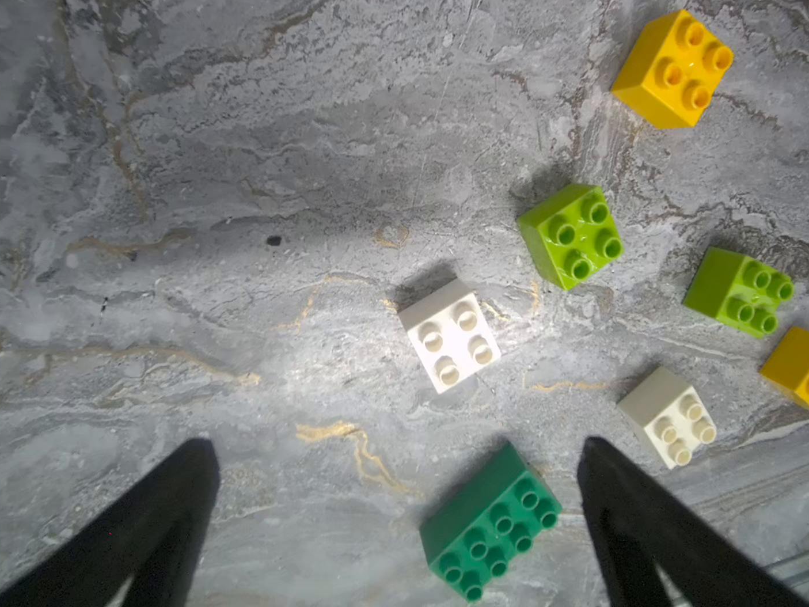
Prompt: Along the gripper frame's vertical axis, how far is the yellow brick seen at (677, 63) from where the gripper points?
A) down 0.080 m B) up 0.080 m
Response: B

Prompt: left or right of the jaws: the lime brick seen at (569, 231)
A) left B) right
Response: B

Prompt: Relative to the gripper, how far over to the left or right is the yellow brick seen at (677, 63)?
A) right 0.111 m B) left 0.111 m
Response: A

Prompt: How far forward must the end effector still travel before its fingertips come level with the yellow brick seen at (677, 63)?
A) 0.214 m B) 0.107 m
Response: B

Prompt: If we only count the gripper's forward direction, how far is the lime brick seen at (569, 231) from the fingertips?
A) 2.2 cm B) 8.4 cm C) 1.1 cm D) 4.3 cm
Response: B

